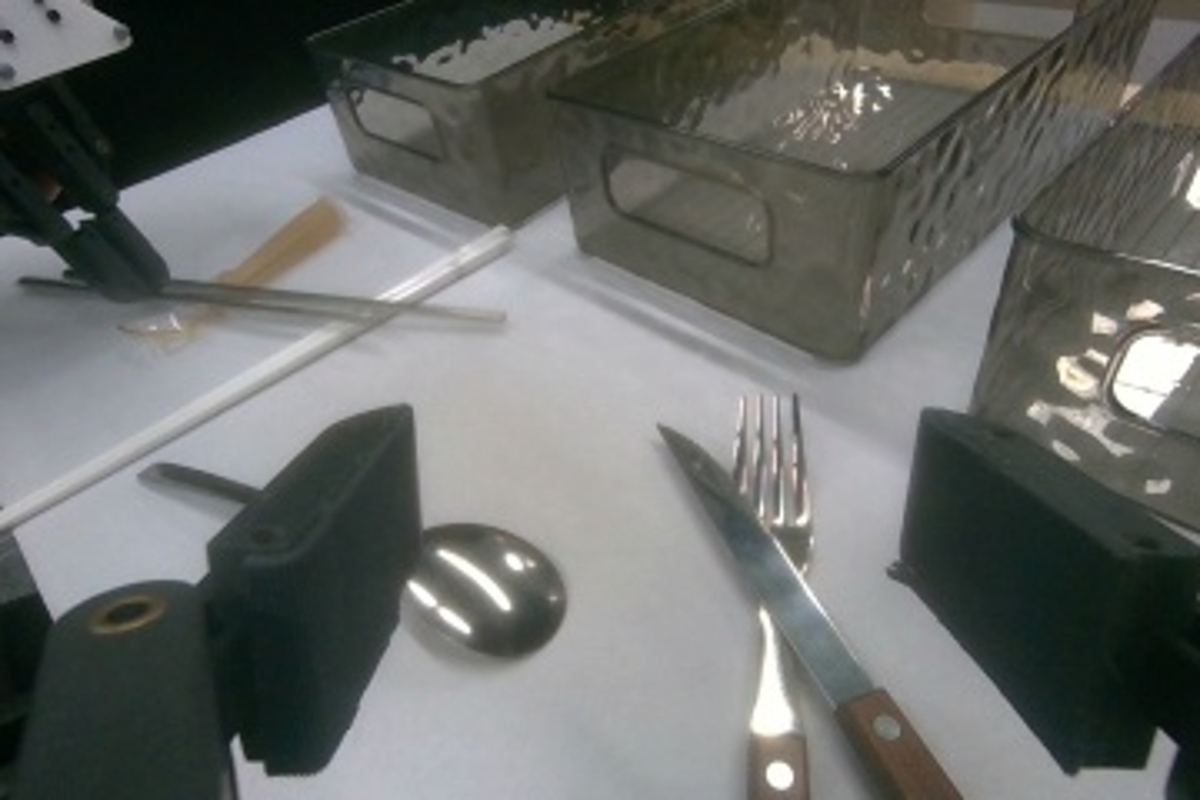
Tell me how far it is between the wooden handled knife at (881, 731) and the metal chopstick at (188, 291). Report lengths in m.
The vector from the wooden handled knife at (881, 731) to the metal chopstick at (188, 291) has a length of 0.359 meters.
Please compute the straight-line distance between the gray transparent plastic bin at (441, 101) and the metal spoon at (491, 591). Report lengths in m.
The segment joining the gray transparent plastic bin at (441, 101) and the metal spoon at (491, 591) has a length of 0.236 meters.
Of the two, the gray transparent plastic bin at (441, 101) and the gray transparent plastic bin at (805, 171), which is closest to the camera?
In the depth comparison of the gray transparent plastic bin at (441, 101) and the gray transparent plastic bin at (805, 171), the closer one is the gray transparent plastic bin at (805, 171).
